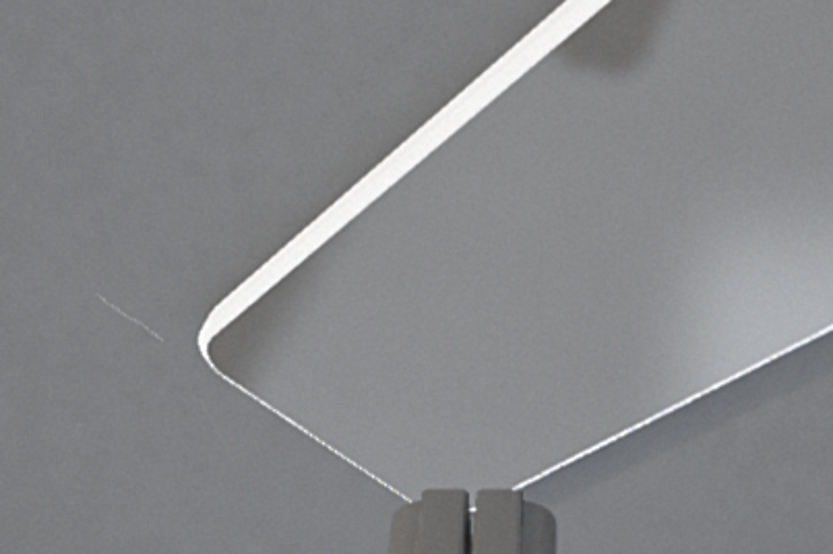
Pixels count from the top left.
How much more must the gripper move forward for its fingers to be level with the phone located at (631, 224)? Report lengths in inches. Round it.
2 in ahead.
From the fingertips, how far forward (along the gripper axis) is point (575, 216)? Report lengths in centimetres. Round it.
6 cm more.
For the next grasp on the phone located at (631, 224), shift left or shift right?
Right, as far as I can tell.
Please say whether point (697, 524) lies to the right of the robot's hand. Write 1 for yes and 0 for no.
1
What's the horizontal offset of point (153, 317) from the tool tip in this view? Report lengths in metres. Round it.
About 0.07 m to the left.
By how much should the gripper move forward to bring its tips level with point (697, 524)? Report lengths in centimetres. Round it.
About 7 cm, forward only.
